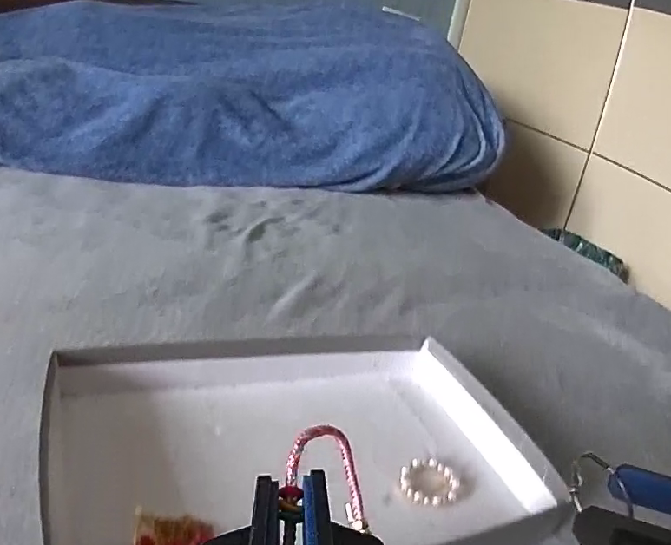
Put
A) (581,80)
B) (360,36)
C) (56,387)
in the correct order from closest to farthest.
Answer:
1. (56,387)
2. (360,36)
3. (581,80)

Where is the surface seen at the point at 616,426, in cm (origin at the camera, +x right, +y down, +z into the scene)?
(27.2, 13.5, 44.5)

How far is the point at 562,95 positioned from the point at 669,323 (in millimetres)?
1128

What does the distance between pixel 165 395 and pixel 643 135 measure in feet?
4.969

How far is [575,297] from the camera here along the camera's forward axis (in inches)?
29.55

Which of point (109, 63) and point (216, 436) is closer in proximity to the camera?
point (216, 436)

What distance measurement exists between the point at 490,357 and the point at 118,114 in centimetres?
73.2

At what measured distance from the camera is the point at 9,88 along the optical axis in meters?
0.779

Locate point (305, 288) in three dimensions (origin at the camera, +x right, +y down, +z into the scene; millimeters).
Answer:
(-31, 17, 564)

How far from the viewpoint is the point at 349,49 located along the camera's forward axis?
3.643 ft

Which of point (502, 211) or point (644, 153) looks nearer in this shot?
point (502, 211)

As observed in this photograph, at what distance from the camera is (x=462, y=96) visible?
1107mm

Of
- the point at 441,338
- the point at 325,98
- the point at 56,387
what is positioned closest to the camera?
the point at 56,387

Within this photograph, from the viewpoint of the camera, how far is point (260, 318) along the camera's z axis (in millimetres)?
486

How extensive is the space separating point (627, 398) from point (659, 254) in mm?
1040

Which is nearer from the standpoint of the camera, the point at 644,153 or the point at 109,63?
the point at 109,63

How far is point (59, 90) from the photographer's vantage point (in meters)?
0.834

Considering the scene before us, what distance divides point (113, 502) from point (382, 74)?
3.326ft

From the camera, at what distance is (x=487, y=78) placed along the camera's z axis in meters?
1.915

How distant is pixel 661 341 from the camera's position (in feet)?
2.162

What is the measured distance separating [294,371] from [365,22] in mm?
1085

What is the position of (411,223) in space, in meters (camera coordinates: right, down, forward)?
(0.130, -0.085, 0.903)

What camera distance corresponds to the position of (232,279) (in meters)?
0.542
